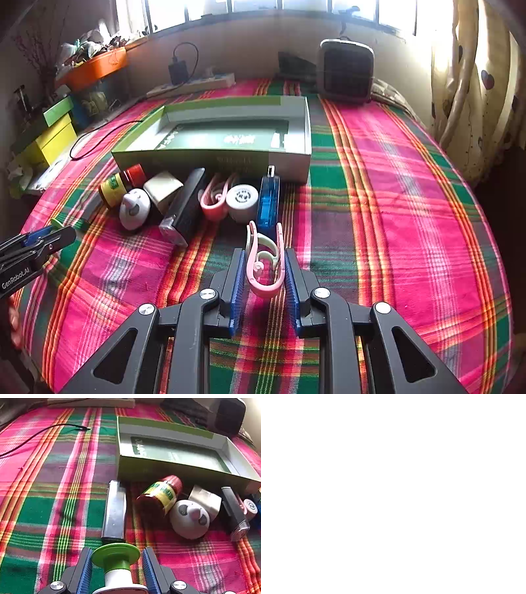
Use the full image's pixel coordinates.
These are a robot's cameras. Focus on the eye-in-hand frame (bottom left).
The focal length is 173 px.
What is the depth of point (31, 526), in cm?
15.8
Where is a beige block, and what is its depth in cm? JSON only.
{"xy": [205, 498], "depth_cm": 18.0}
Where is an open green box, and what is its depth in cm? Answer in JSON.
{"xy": [175, 454], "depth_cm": 27.0}
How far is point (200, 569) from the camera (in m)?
0.14
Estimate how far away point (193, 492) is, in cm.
18.6
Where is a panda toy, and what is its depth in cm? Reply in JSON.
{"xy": [191, 519], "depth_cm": 16.1}
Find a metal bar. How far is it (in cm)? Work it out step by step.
Pixel: (115, 511)
Endpoints: (105, 510), (126, 512)
Apparent span = sqrt((126 - 105)^2 + (512 - 510)^2) = 21 px
Actual span: about 2.0 cm
Depth = focal length * actual span / apparent span = 173 * 2.0 / 21 = 16.5 cm
